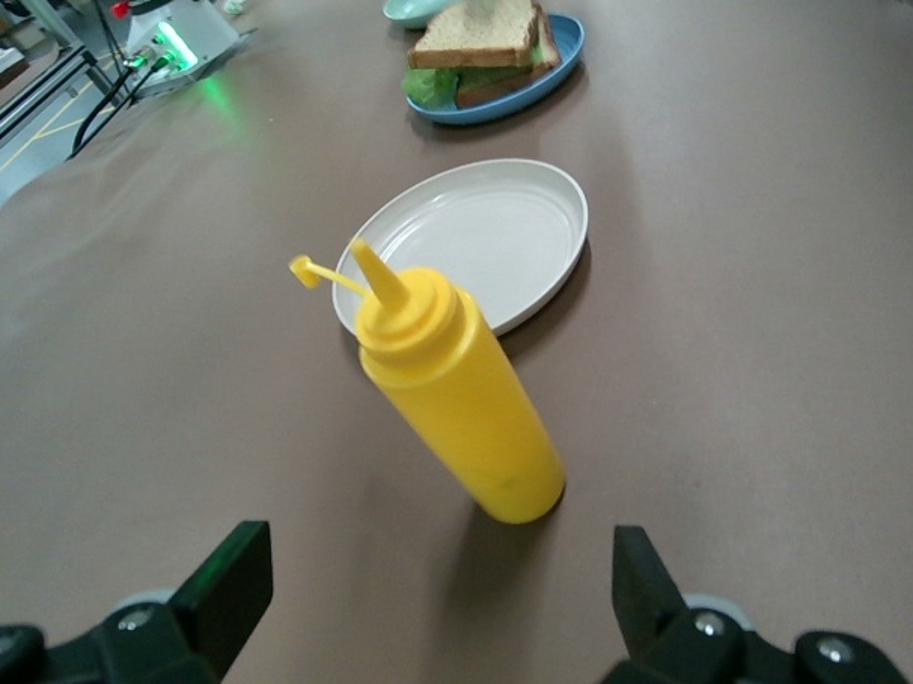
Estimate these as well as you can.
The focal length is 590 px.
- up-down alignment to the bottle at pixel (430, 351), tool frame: Up: 4.7 centimeters.
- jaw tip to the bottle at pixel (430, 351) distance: 6.1 centimeters.
